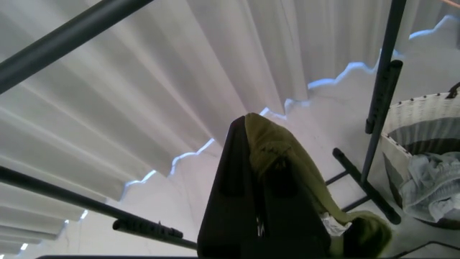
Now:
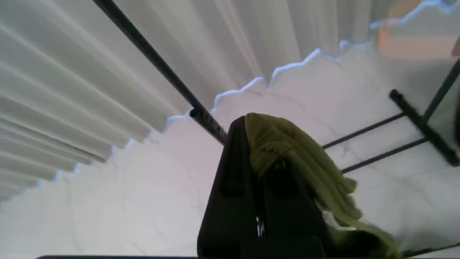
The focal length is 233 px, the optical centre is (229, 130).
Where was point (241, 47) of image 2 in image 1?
[190, 115]
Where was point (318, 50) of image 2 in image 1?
[267, 109]
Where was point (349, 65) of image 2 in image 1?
[295, 124]
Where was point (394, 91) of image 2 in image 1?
[336, 149]
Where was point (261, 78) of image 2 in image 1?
[215, 141]
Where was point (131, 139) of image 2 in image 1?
[86, 211]
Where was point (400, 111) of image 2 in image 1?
[344, 169]
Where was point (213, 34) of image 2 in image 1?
[159, 107]
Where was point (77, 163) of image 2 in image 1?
[24, 244]
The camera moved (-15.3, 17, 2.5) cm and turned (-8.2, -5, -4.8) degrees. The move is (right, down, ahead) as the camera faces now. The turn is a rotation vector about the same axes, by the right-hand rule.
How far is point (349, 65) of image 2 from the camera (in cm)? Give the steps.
In image 1: (295, 124)
Lens distortion: small
Without the rotation = (295, 124) rotated by (8.2, 5, 4.8) degrees = (320, 96)
Disparity in y = 96 - 65 = 31 px
Pixels from centre = 96 - 130 = -34 px
Depth = (focal length × move down - pixels from centre × move ahead) / disparity = (233 × 17 - (-34) × 2.5) / 31 = (3961 - (-85)) / 31 = 4046 / 31 = 130.5 cm
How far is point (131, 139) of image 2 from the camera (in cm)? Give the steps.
In image 1: (86, 211)
Lens distortion: small
Without the rotation = (86, 211) rotated by (8.2, 5, 4.8) degrees = (112, 162)
Disparity in y = 162 - 139 = 23 px
Pixels from centre = 162 - 130 = 32 px
Depth = (focal length × move down - pixels from centre × move ahead) / disparity = (233 × 17 - 32 × 2.5) / 23 = (3961 - 80) / 23 = 3881 / 23 = 168.7 cm
